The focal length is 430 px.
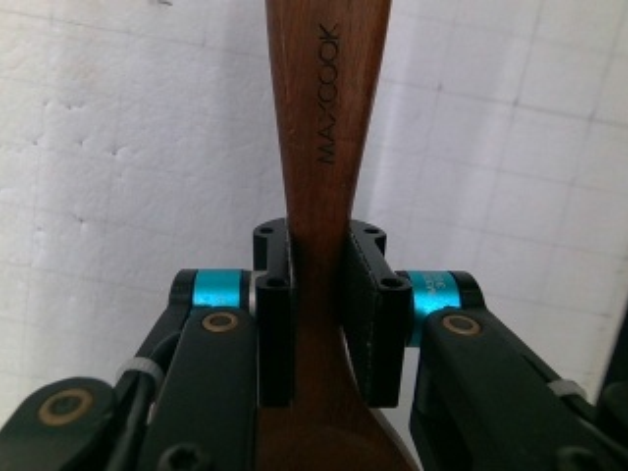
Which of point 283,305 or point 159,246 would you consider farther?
point 159,246

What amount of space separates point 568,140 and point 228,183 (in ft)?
0.345

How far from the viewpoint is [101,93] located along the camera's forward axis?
4.92 inches

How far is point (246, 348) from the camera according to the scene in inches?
2.54

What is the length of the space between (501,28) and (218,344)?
0.123 metres

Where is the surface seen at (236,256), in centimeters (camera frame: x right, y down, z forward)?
(-2.5, 0.7, 13.6)

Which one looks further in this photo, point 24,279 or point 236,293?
point 24,279

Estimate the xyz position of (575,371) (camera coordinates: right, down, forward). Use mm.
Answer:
(87, 45, 149)

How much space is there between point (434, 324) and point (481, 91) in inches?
3.50

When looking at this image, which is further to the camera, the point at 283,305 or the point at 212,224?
the point at 212,224

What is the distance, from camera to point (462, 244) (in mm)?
140

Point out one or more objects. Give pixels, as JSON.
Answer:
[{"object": "wooden spoon", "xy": [328, 118]}]

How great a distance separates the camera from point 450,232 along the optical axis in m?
0.139

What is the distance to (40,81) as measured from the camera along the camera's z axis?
12.3 centimetres

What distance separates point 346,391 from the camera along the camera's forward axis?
9.3cm

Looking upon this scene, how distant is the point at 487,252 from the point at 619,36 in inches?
2.87

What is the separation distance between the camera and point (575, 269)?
144 millimetres

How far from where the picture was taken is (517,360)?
6.5 cm
